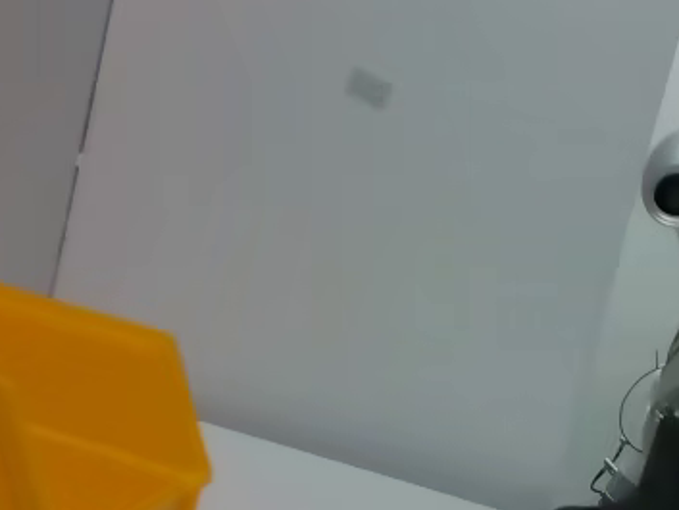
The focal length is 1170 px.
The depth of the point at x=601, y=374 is 241.5cm.
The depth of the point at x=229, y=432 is 84.2cm.
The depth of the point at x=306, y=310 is 86.0cm.
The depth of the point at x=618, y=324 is 240.3cm.
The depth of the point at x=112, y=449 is 56.1cm.
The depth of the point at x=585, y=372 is 82.3cm.
